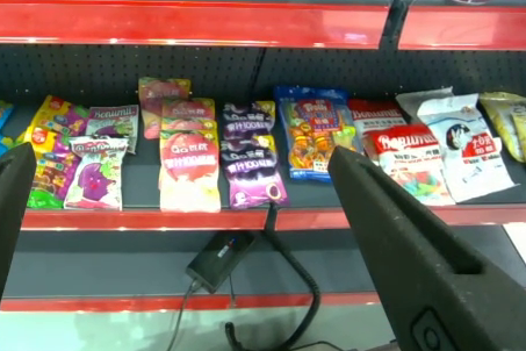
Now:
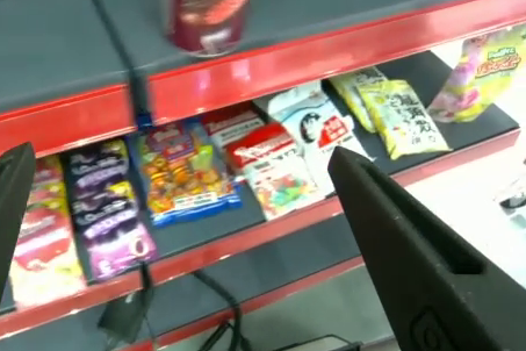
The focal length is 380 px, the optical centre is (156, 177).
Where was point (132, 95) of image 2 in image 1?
[387, 20]
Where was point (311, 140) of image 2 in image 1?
[456, 147]
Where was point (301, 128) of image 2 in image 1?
[447, 135]
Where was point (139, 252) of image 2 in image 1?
[273, 196]
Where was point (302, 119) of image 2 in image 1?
[450, 127]
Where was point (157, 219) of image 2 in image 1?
[294, 173]
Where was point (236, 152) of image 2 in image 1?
[378, 139]
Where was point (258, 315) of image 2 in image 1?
[334, 311]
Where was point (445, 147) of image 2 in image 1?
out of view
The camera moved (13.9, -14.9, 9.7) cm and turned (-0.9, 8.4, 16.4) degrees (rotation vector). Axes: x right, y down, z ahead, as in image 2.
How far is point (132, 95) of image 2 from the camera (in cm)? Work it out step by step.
In image 1: (387, 20)
Lens distortion: small
With the camera's turn undone = (387, 20) rotated by (0.9, -8.4, -16.4) degrees = (269, -25)
Shift in x = 269 - 132 = 137 px
Pixels from centre = 269 - 156 = 113 px
Depth = (focal length * move right - pixels from centre * move ahead) / shift = (380 * 13.9 - 113 * 9.7) / 137 = (5282 - 1096.1) / 137 = 4185.9 / 137 = 30.6 cm
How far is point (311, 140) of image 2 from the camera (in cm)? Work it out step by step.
In image 1: (456, 147)
Lens distortion: small
With the camera's turn undone = (456, 147) rotated by (0.9, -8.4, -16.4) degrees = (357, 76)
Shift in y = 76 - 140 = -64 px
Pixels from centre = 76 - 177 = -101 px
Depth = (focal length * move down - pixels from centre * move ahead) / shift = (380 * (-14.9) - (-101) * 9.7) / (-64) = (-5662 - (-979.7)) / (-64) = -4682.3 / (-64) = 73.2 cm
